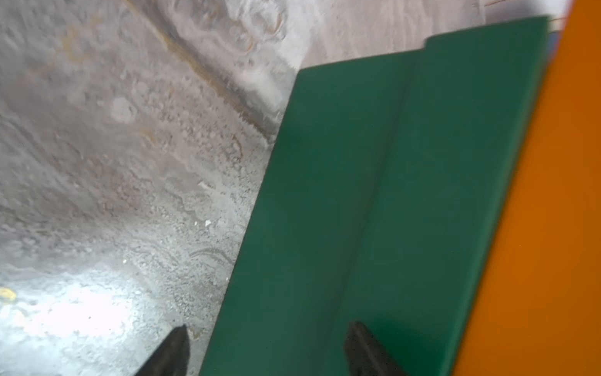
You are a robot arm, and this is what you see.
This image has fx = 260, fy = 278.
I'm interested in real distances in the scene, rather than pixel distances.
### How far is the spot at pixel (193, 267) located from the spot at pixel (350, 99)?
Roughly 4.9 in.

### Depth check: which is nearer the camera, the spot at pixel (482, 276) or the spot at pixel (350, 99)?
The spot at pixel (482, 276).

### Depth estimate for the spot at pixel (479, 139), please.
Roughly 3.9 in.

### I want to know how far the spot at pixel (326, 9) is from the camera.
Roughly 7.3 in.

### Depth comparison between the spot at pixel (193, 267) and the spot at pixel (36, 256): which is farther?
The spot at pixel (193, 267).

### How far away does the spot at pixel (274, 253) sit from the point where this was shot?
Roughly 5.8 in.

